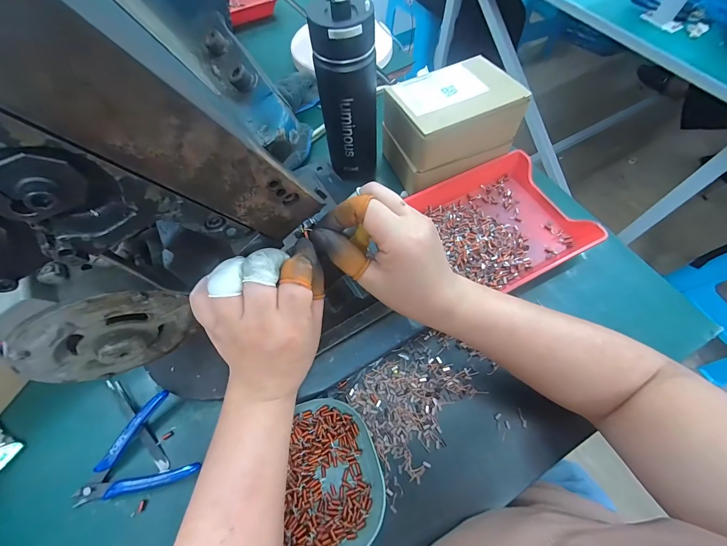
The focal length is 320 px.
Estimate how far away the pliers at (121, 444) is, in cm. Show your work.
Edge pixels: (166, 391), (74, 506)
Actual span across the line of sight ≈ 14.9 cm
Span in pixels = sqrt((166 - 74)^2 + (506 - 391)^2) = 147 px
Depth = focal length * actual span / span in pixels = 320 * 14.9 / 147 = 32.4 cm
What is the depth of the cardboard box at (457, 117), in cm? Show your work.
Edge pixels: (383, 155), (529, 90)
Actual span across the line of sight ≈ 22.4 cm
Span in pixels = sqrt((529 - 383)^2 + (155 - 90)^2) = 160 px
Depth = focal length * actual span / span in pixels = 320 * 22.4 / 160 = 44.8 cm
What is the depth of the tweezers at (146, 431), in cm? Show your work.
Edge pixels: (113, 378), (165, 470)
Actual span across the line of sight ≈ 11.3 cm
Span in pixels = sqrt((165 - 113)^2 + (470 - 378)^2) = 106 px
Depth = focal length * actual span / span in pixels = 320 * 11.3 / 106 = 34.1 cm
